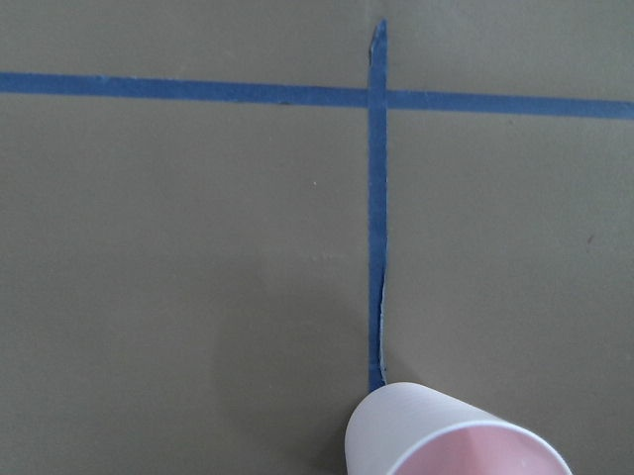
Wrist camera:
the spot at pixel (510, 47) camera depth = 25.0 cm
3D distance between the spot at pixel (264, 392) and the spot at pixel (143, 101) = 15.6 cm
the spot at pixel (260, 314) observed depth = 23.0 cm
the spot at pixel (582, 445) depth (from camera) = 24.8 cm
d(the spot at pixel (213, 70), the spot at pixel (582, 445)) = 27.8 cm
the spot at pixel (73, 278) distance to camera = 22.0 cm
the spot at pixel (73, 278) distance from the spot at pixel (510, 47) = 25.5 cm
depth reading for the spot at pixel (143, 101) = 22.7 cm
